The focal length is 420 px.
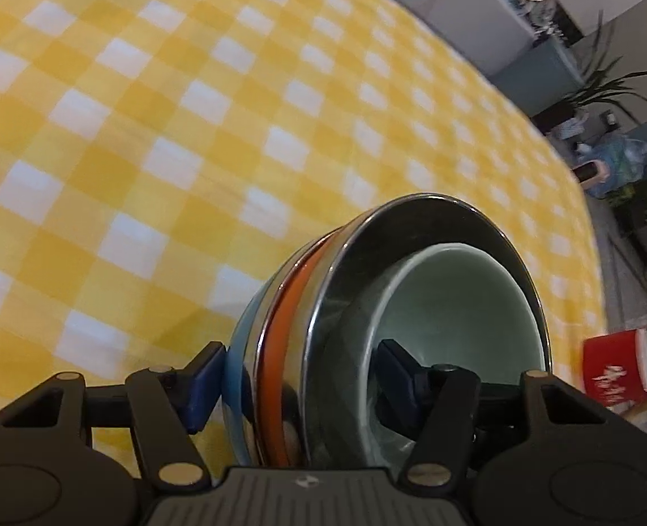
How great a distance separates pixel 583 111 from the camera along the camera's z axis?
1.836 meters

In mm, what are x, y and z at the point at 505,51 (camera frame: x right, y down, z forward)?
(784, -892, 1525)

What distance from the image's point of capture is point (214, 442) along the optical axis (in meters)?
0.183

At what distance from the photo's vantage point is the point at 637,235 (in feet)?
7.585

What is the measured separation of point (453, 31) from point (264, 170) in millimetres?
1639

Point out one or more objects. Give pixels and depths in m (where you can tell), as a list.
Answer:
- pale green bowl (451, 302): 0.155 m
- bench (77, 98): 0.187 m
- blue bowl (240, 382)

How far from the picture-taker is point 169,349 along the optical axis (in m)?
0.182

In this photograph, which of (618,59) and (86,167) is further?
(618,59)

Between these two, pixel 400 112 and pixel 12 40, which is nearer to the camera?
pixel 12 40

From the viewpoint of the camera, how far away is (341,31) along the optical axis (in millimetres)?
353

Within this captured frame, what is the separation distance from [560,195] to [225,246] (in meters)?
0.536

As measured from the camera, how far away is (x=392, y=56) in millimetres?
392

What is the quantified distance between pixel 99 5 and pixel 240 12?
112mm

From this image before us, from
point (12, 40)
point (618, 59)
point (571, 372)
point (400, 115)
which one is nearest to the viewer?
point (12, 40)

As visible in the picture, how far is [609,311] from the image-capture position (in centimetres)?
174.8

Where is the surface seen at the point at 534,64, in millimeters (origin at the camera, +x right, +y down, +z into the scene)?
(843, -775, 1398)

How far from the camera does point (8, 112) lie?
0.161 metres

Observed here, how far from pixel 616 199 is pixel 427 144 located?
2676 millimetres
